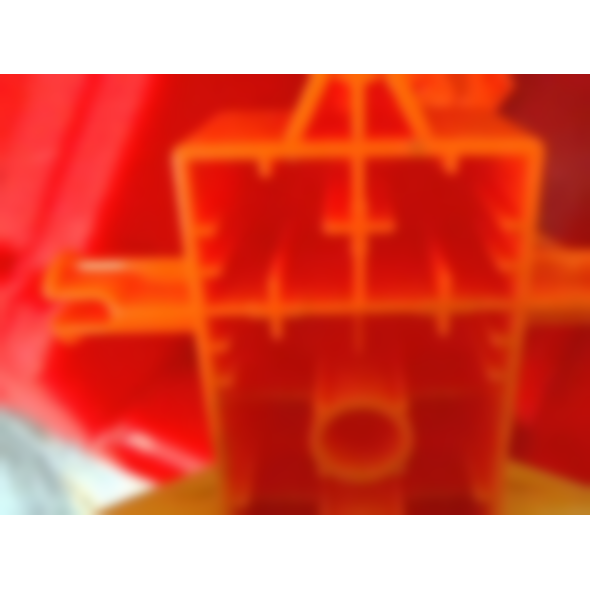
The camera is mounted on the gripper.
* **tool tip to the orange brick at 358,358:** 0.036 metres
